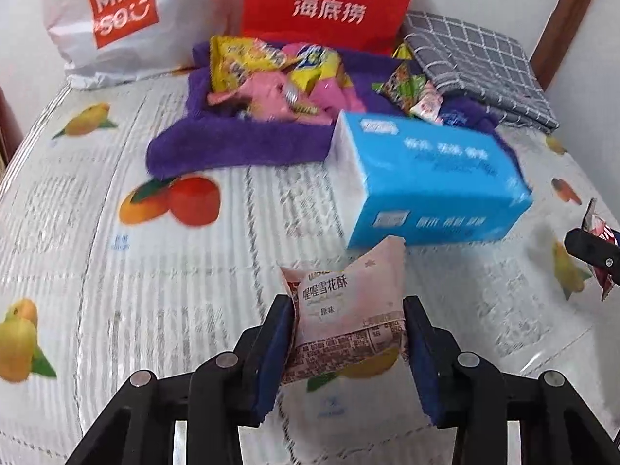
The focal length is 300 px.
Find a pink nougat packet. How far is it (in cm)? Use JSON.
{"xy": [350, 315], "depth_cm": 10.2}
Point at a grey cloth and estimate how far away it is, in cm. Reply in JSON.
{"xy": [466, 59], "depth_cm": 42.6}
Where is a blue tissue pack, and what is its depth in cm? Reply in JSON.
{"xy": [415, 180], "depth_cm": 18.2}
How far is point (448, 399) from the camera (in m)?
0.063
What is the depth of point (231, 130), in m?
0.208
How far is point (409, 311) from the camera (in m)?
0.099
